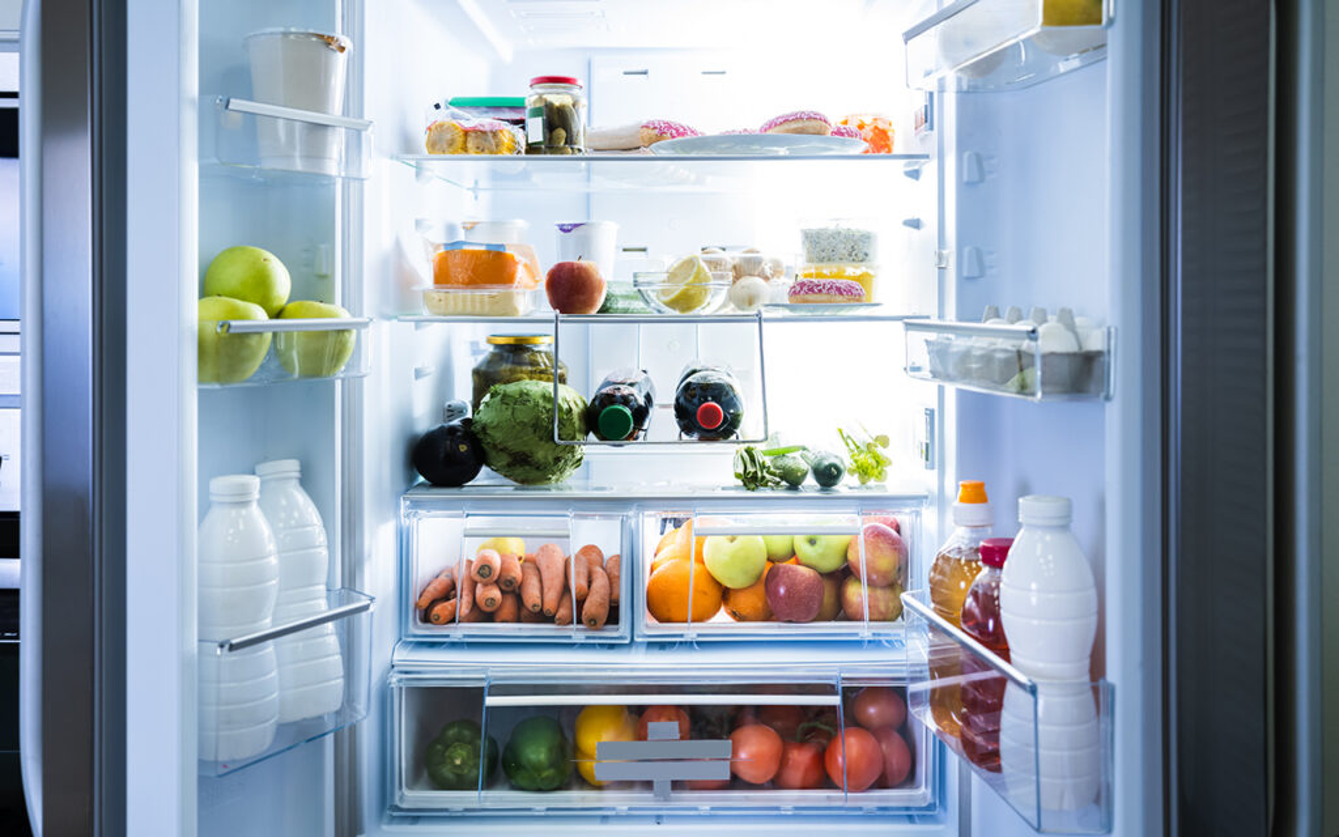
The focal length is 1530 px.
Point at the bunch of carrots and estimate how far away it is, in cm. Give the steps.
Location: (523, 587)
Edges: (420, 595), (617, 581)
Size in the image = sqrt((617 - 420)^2 + (595 - 581)^2) = 197 px
Actual size: about 23.9 cm
Distance from the camera = focal length * actual size / size in the image = 1530 * 23.9 / 197 = 185.6 cm
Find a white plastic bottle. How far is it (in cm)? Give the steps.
Location: (234, 616)
Edges: (237, 475), (237, 759)
Size in the image = 759 - 475 = 284 px
Actual size: about 26.9 cm
Distance from the camera = focal length * actual size / size in the image = 1530 * 26.9 / 284 = 144.9 cm
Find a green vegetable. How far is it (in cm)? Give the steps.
Location: (531, 432)
Edges: (476, 411), (581, 450)
Size in the image = sqrt((581 - 476)^2 + (450 - 411)^2) = 112 px
Actual size: about 13.6 cm
Distance from the camera = focal length * actual size / size in the image = 1530 * 13.6 / 112 = 185.8 cm
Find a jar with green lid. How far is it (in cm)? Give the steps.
Location: (515, 364)
Edges: (471, 375), (552, 352)
Size in the image = sqrt((552 - 471)^2 + (375 - 352)^2) = 84 px
Actual size: about 10.6 cm
Distance from the camera = focal length * actual size / size in the image = 1530 * 10.6 / 84 = 193.1 cm
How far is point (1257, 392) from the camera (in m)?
1.251
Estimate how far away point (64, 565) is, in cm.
132.3
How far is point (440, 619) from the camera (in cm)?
182.5
